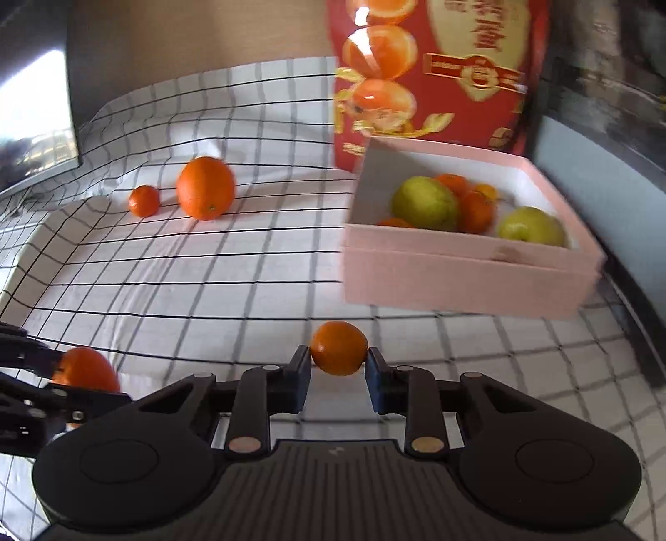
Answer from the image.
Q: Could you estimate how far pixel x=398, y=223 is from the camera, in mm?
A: 243 mm.
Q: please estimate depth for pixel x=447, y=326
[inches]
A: 8.3 in.
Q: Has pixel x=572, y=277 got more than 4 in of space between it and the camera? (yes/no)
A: Yes.
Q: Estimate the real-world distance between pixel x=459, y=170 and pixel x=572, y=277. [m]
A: 0.200 m.
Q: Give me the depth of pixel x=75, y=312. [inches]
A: 8.9 in.
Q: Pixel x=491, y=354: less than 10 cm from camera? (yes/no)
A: No.
